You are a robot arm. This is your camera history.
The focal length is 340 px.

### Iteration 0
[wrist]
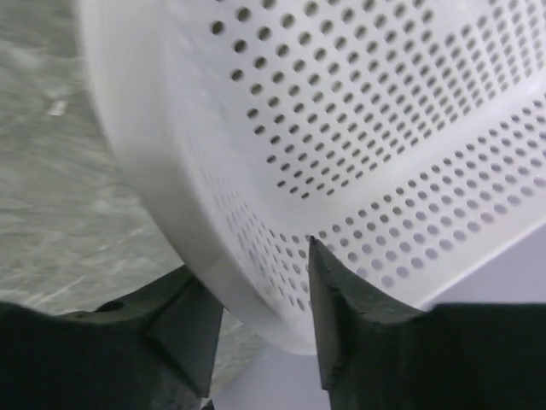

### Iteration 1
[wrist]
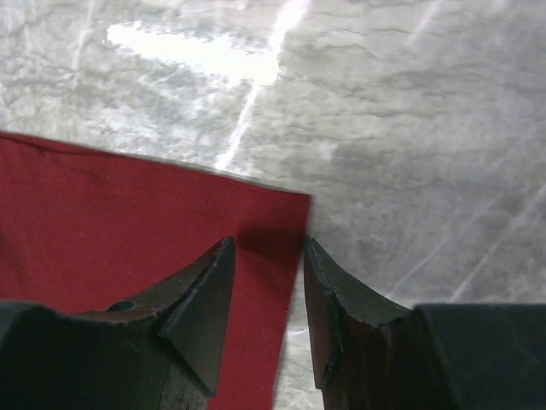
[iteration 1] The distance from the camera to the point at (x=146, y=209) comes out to 0.16 m.
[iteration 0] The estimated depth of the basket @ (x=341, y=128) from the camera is 0.19 m.
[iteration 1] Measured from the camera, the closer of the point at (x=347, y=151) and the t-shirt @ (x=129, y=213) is the point at (x=347, y=151).
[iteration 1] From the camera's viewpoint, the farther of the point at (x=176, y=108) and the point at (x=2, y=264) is the point at (x=2, y=264).
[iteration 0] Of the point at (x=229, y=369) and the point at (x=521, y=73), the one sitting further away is the point at (x=229, y=369).
